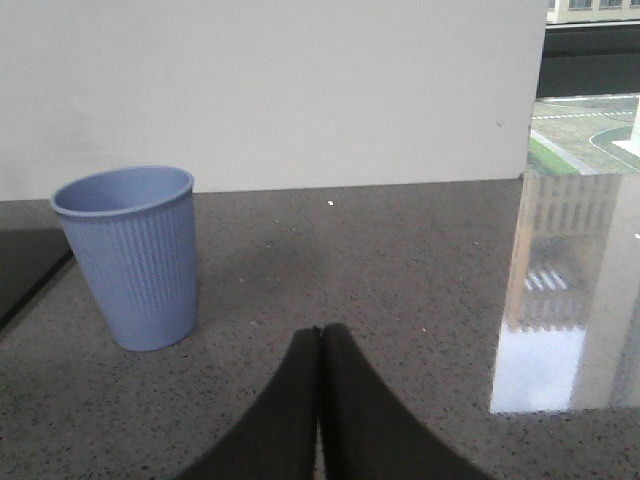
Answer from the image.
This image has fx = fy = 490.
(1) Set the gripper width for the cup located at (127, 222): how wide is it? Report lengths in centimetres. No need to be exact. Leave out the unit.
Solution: 7
